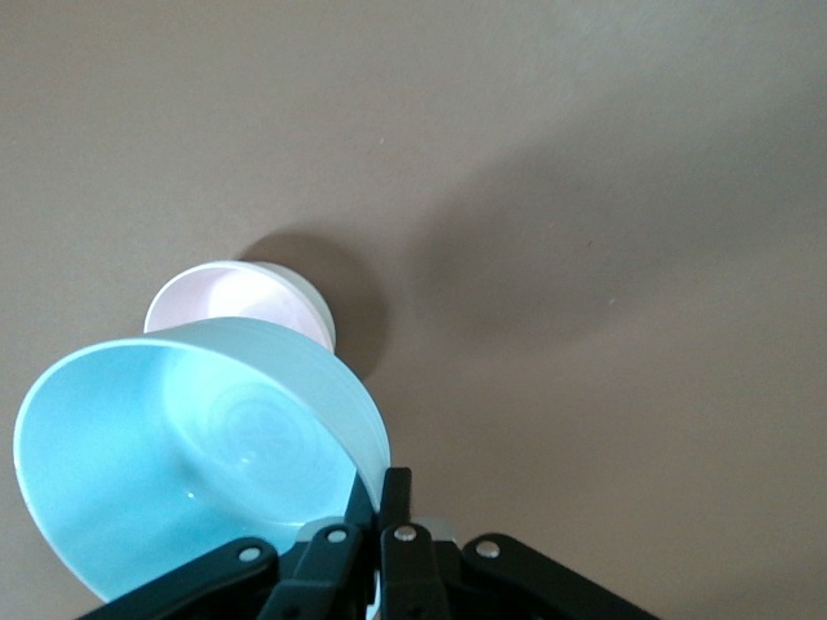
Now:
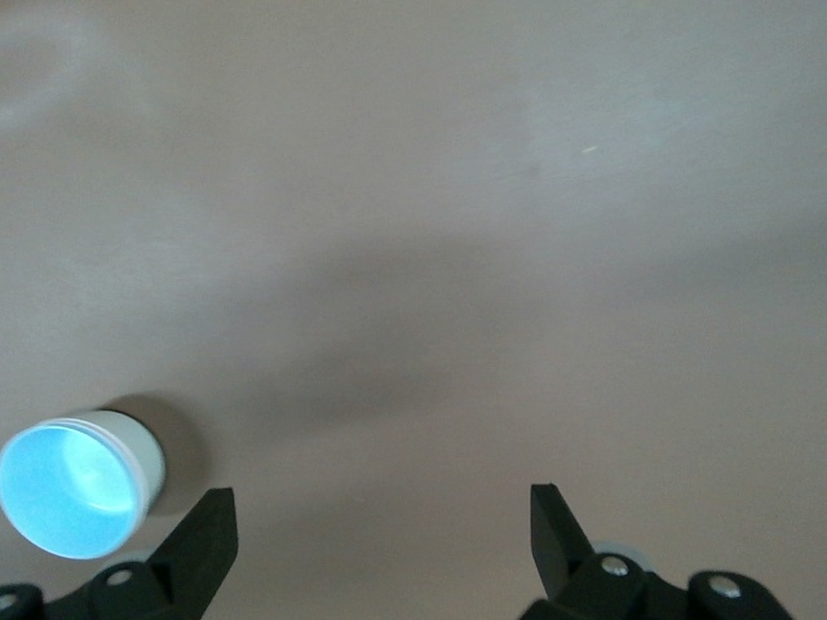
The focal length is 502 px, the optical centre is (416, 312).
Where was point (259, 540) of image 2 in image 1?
[478, 399]
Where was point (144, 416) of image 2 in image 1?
[293, 265]
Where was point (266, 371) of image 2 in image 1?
[453, 149]
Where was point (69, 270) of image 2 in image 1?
[147, 78]
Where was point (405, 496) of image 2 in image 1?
[680, 286]
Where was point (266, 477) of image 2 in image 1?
[476, 308]
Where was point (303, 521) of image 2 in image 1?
[535, 358]
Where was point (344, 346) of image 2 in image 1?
[565, 75]
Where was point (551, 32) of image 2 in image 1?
out of view
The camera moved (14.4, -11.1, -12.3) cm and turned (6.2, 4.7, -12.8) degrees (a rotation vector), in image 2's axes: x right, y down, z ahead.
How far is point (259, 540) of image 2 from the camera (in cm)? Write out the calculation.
Same point in image 1: (478, 399)
Lens distortion: small
With the camera's turn undone = (478, 399) rotated by (-6.2, -4.7, 12.8) degrees = (411, 463)
Disparity in x = 411 − 259 = 152 px
Pixels from centre = 411 − 416 = -5 px
Depth = (focal length × move right − pixels from centre × move ahead) / disparity = (502 × 14.4 − (-5) × (-12.3)) / 152 = (7228.8 − 61.5) / 152 = 7167.3 / 152 = 47.2 cm
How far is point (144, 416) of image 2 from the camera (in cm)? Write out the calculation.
Same point in image 1: (293, 265)
Lens distortion: small
With the camera's turn undone = (293, 265) rotated by (-6.2, -4.7, 12.8) degrees = (257, 287)
Disparity in y = 287 − 416 = -129 px
Pixels from centre = 287 − 312 = -25 px
Depth = (focal length × move down − pixels from centre × move ahead) / disparity = (502 × (-11.1) − (-25) × (-12.3)) / (-129) = (-5572.2 − 307.5) / (-129) = -5879.7 / (-129) = 45.6 cm
